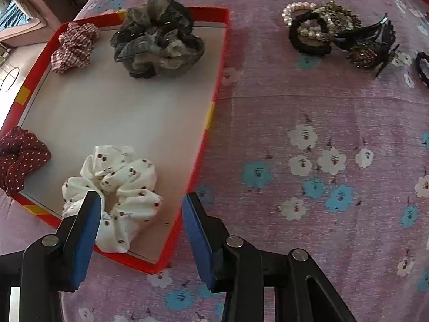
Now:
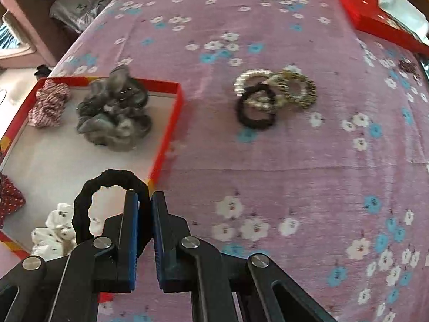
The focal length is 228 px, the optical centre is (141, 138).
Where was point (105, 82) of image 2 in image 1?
[143, 7]
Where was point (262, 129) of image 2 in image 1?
[320, 56]
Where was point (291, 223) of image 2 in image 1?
[366, 154]
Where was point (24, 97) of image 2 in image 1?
hidden
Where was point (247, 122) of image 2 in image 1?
[304, 49]
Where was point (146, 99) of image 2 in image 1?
[191, 27]
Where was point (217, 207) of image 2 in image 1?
[290, 137]
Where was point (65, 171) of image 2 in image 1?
[100, 113]
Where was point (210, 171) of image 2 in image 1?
[276, 97]
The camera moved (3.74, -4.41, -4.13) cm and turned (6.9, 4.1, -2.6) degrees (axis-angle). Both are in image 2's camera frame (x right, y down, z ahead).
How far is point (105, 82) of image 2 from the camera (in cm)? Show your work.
Same point in image 1: (143, 7)
Lens distortion: too large to triangulate
Depth ≈ 27.0 cm
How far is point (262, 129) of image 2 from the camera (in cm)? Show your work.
Same point in image 1: (320, 56)
Lens distortion: too large to triangulate
Depth ≈ 23.2 cm
